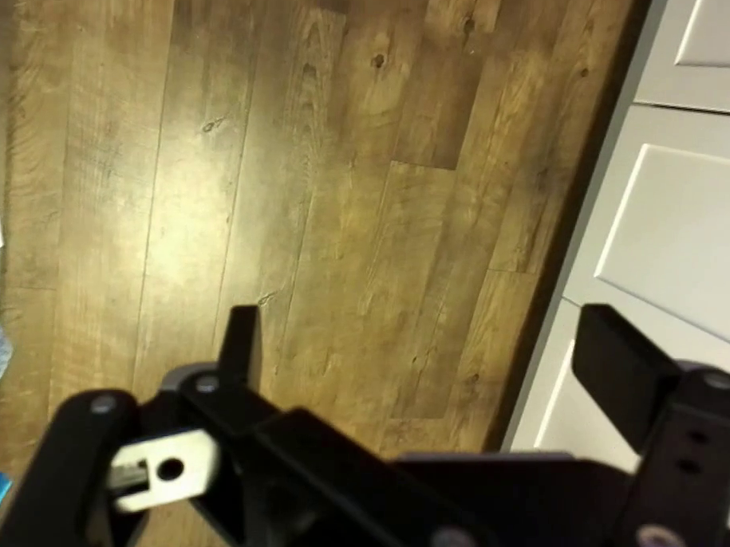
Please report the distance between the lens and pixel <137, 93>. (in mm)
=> 993 mm
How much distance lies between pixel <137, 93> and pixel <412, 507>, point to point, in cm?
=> 106.0 cm
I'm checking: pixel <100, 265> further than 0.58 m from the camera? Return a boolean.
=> true
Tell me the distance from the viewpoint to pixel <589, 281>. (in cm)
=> 131.8 cm
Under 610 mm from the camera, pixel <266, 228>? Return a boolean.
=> false
